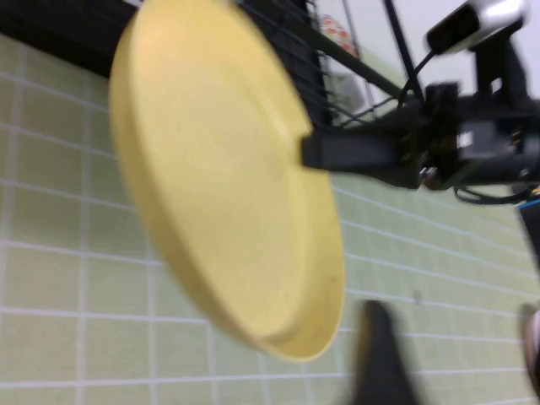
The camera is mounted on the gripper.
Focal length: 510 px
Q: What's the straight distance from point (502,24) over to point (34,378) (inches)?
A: Around 13.3 inches.
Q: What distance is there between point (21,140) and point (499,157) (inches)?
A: Around 12.3 inches.
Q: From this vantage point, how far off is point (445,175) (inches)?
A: Around 12.7 inches.
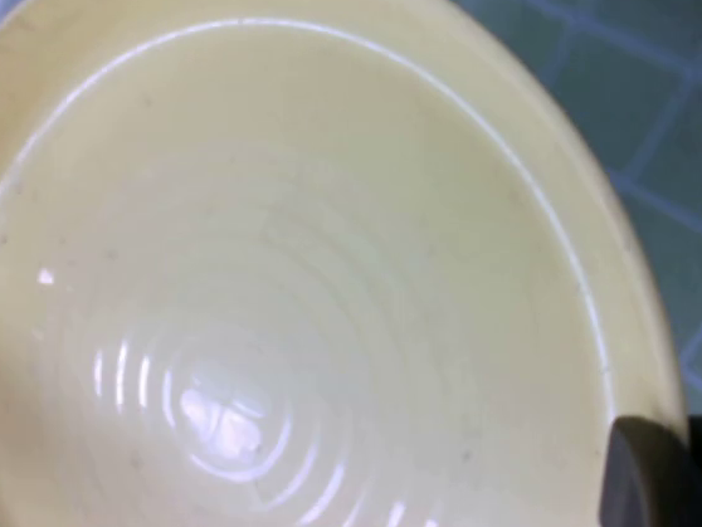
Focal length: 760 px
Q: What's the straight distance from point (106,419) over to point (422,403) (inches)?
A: Around 3.5 inches.
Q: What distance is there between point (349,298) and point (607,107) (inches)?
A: Around 6.3 inches.
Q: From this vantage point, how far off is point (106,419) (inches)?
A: Around 7.9 inches.
